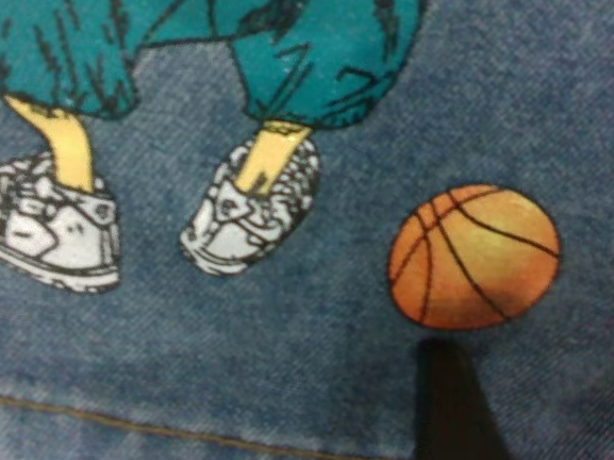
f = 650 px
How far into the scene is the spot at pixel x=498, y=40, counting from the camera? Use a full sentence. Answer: Along the camera's viewing axis, the spot at pixel x=498, y=40 is 10.2 cm out.
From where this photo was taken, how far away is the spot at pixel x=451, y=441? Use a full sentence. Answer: The depth of the spot at pixel x=451, y=441 is 9.0 cm.
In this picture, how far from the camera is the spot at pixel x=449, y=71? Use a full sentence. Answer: The spot at pixel x=449, y=71 appears at a camera distance of 10.4 cm.
